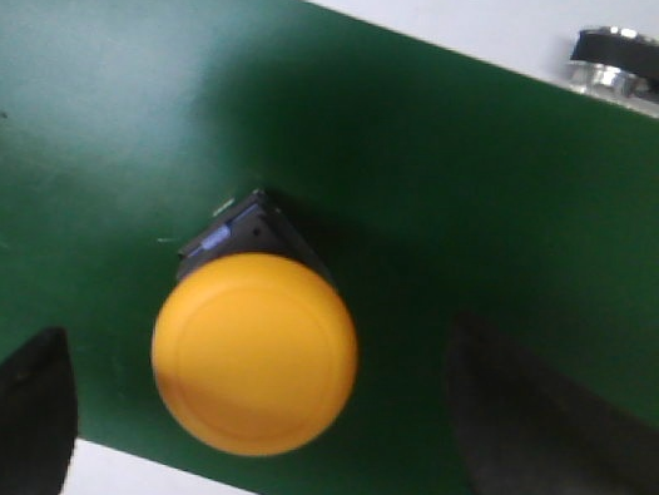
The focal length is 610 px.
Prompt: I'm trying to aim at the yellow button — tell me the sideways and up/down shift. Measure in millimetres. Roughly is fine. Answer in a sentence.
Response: The lateral and vertical move bringing the gripper in line with the yellow button is 2 mm to the left and 6 mm up.

